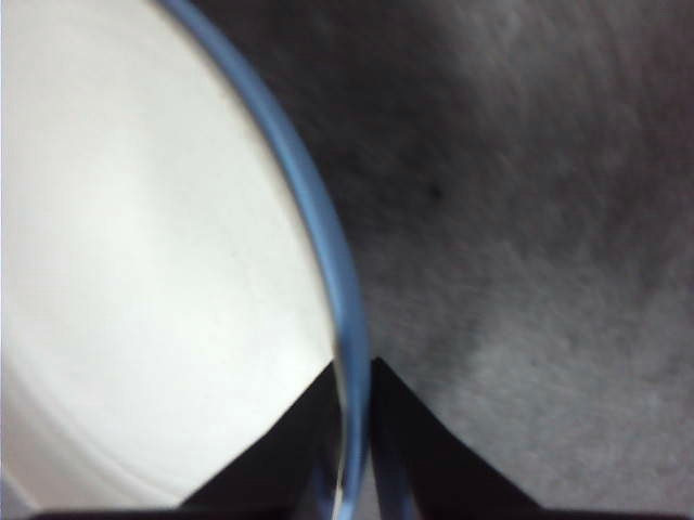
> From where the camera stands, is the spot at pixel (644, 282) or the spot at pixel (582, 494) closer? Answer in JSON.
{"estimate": "spot at pixel (644, 282)"}
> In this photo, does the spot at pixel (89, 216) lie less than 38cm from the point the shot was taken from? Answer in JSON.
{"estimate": true}
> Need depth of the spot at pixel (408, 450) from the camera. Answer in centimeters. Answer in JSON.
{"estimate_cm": 8.0}
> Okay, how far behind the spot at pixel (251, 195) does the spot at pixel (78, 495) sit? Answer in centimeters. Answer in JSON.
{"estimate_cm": 6.0}
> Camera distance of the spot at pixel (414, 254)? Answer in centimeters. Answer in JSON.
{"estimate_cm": 15.0}
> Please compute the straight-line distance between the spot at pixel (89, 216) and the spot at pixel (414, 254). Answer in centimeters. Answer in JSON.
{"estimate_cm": 10.3}
